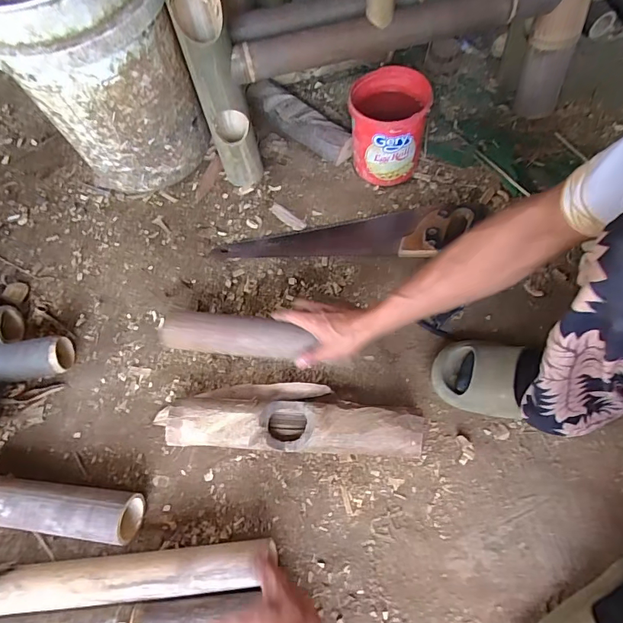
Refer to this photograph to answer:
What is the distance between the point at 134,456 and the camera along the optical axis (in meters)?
0.637

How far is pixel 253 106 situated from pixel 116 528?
808 millimetres

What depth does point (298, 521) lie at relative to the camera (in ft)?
1.922

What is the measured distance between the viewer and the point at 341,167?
0.855 meters

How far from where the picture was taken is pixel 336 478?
603 millimetres

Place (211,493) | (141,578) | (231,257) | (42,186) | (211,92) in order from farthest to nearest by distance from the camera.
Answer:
(42,186) > (231,257) > (211,92) > (211,493) > (141,578)

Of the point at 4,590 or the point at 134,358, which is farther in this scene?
the point at 134,358

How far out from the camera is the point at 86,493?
0.573 meters

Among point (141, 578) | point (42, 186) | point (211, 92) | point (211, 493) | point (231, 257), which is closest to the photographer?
point (141, 578)

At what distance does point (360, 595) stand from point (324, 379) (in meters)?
0.295

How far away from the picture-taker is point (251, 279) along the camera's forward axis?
0.764m

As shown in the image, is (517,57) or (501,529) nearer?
(501,529)

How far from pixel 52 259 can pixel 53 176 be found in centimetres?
21.9

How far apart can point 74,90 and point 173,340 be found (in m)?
0.414

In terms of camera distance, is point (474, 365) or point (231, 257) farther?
point (231, 257)

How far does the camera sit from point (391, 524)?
0.573 metres

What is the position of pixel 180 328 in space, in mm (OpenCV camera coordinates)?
(-203, 27, 638)

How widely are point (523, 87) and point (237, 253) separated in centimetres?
66.2

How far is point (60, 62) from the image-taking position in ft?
1.906

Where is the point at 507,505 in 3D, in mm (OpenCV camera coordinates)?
(273, 270, 573)

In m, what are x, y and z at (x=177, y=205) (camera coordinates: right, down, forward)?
(-0.276, -0.218, 0.847)

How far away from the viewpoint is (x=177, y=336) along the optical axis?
64.0cm

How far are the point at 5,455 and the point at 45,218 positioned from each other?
485 millimetres
